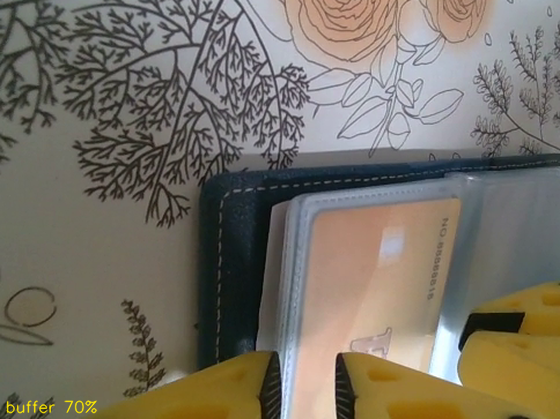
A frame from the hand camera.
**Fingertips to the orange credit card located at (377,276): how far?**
3.2 cm

